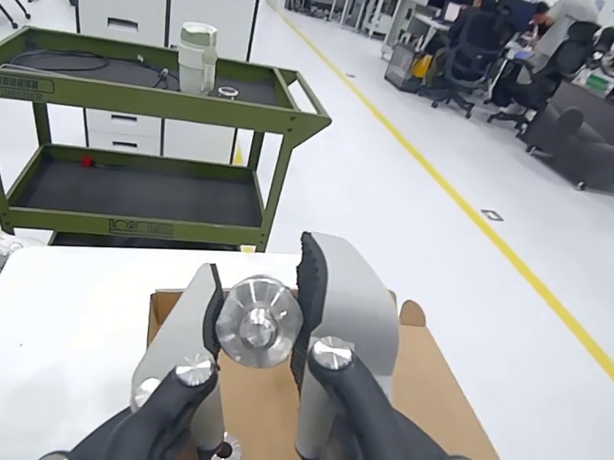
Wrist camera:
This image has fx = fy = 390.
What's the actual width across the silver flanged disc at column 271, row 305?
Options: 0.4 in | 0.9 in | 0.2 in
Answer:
0.9 in
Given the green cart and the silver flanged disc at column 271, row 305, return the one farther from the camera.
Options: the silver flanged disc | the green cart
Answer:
the green cart
